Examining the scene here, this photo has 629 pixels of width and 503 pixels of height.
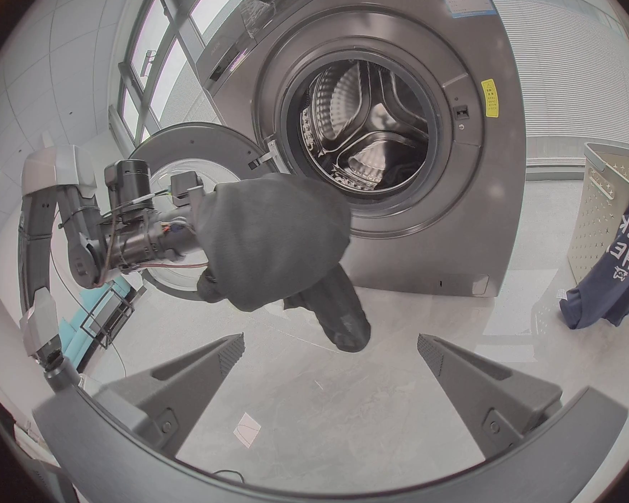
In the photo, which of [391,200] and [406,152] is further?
[406,152]

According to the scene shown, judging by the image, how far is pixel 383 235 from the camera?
0.422 meters

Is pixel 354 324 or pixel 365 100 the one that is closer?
pixel 354 324

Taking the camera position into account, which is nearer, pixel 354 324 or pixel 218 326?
pixel 354 324

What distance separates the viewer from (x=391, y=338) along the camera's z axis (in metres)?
0.458

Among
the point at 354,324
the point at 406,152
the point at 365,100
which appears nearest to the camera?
the point at 354,324

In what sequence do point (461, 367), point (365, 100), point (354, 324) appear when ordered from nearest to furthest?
point (461, 367), point (354, 324), point (365, 100)

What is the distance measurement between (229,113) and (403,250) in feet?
1.799

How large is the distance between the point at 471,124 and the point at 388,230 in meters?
0.274

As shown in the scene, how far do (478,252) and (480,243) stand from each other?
0.028 metres

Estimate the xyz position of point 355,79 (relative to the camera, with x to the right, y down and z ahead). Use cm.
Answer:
(11.6, -51.7, 41.9)

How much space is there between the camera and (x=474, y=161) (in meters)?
0.215

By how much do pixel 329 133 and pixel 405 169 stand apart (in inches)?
13.05

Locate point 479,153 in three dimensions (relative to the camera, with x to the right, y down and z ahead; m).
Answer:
(0.255, -0.151, 0.201)

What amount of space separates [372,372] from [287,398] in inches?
9.89

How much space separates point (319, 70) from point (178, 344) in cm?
128.2

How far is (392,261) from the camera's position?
1.527ft

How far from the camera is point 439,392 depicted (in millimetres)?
302

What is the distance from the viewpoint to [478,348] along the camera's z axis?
0.318 metres

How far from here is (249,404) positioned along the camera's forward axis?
1.552 feet

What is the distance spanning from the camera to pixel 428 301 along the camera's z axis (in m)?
0.482

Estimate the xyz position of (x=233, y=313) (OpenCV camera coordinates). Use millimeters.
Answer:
(-397, 303, 860)

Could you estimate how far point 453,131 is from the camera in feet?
0.675
